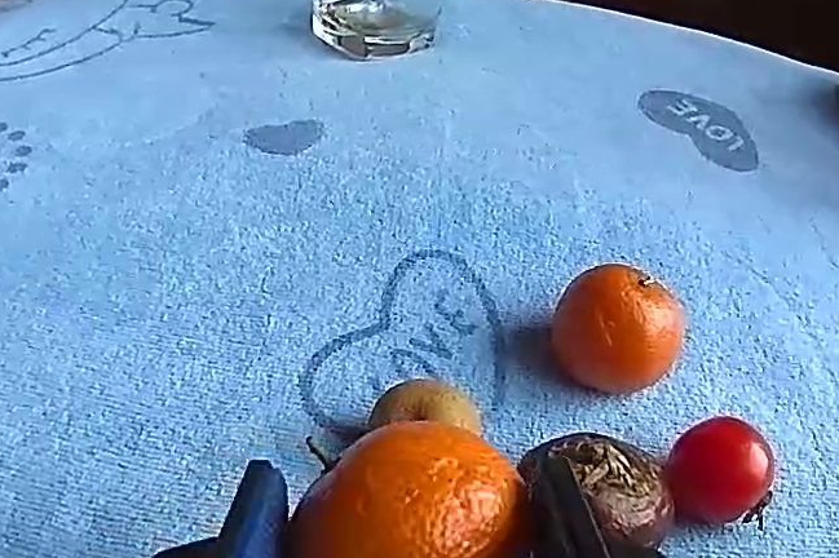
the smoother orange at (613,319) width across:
0.040m
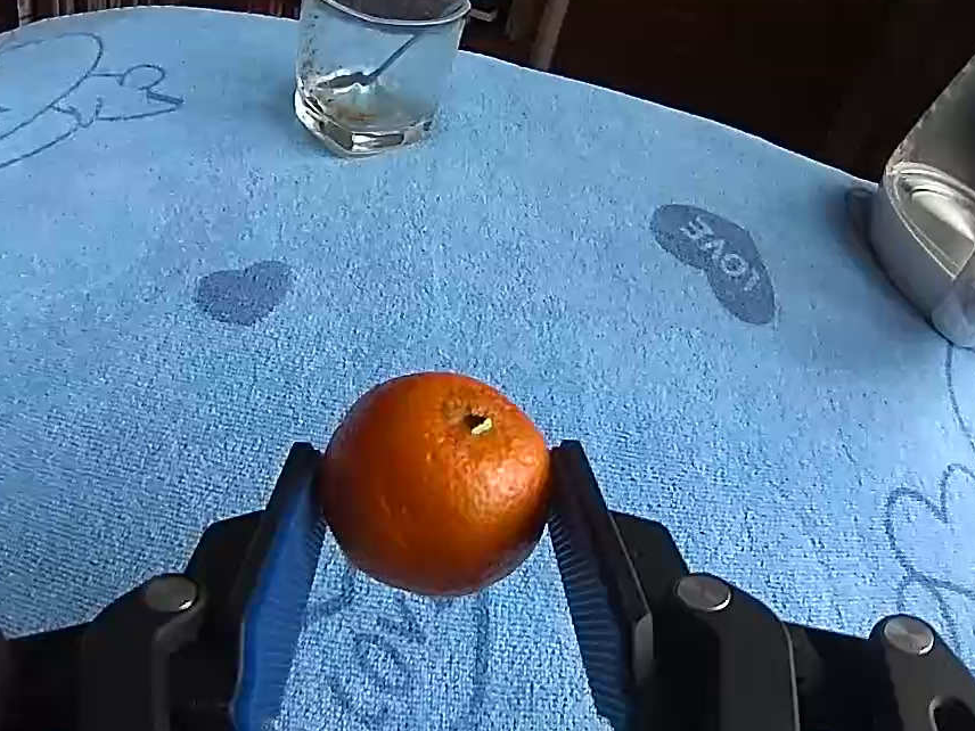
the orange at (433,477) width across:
0.037m
